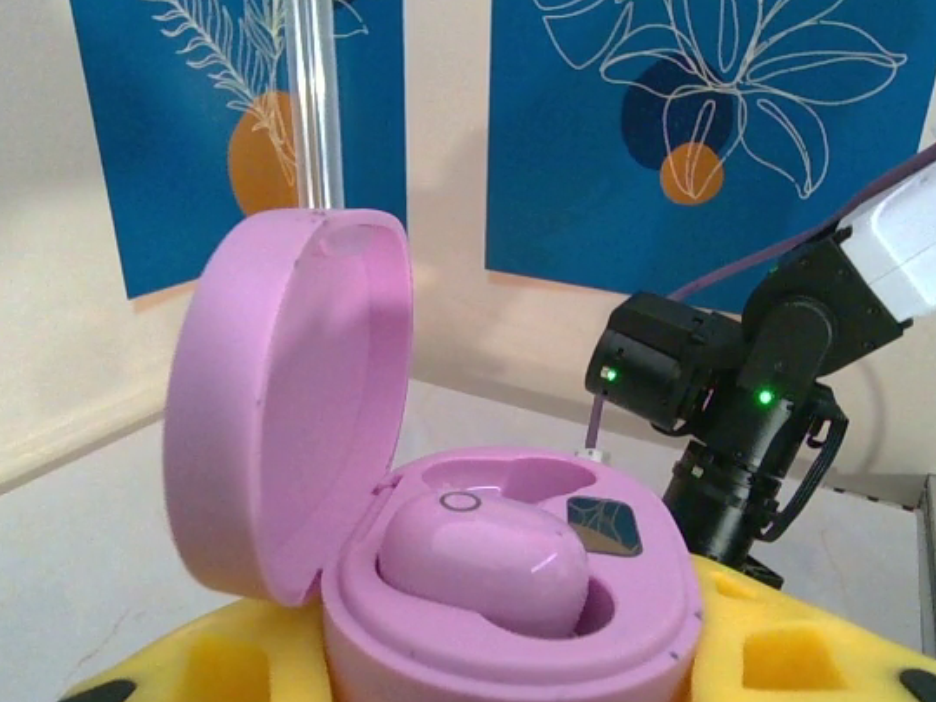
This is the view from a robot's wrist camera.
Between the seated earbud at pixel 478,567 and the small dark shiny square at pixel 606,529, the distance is 2.2 cm.
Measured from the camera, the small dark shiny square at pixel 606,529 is 8.0 cm away.
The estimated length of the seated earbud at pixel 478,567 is 2.0 cm.
